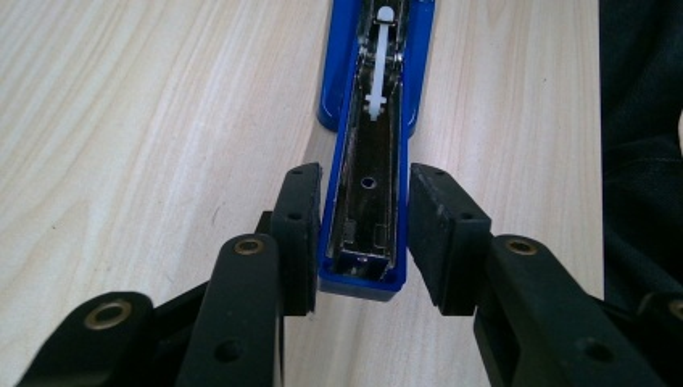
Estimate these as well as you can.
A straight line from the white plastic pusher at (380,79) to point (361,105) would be 1.2 cm long.
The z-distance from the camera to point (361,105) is 11.5 cm.
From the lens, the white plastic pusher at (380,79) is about 11.7 cm away.
